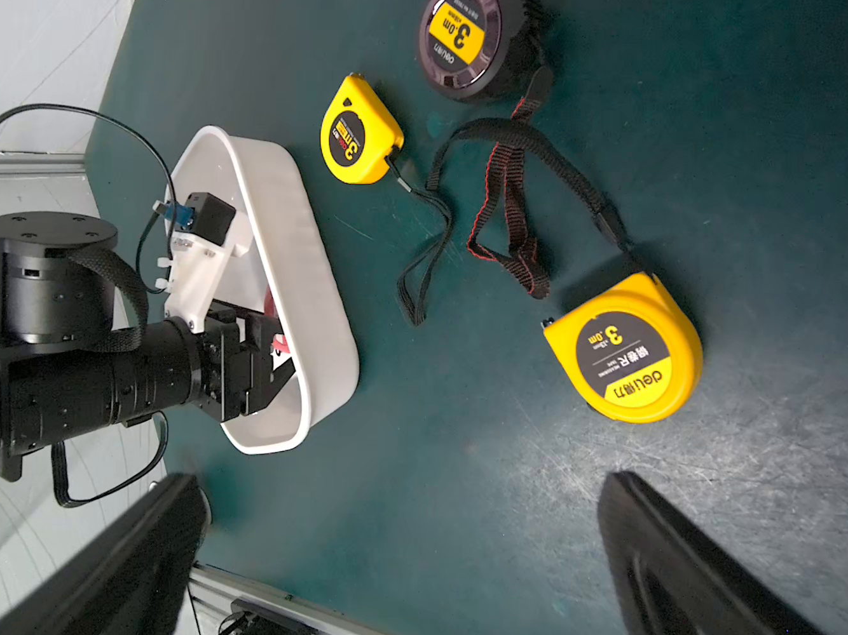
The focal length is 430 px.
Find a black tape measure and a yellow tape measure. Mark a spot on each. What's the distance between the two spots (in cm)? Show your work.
Black tape measure: pixel (481, 21), depth: about 20.4 cm
Yellow tape measure: pixel (625, 343), depth: about 18.8 cm
Gap in the image plane: about 15.3 cm
Depth gap = 20.4 - 18.8 = 1.6 cm
Straight-line distance = sqrt(gap in the image plane^2 + depth gap^2) = sqrt(15.3^2 + 1.6^2) = 15.4 cm
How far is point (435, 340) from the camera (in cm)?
29.3
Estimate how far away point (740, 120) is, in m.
0.174
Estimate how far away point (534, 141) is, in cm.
21.8
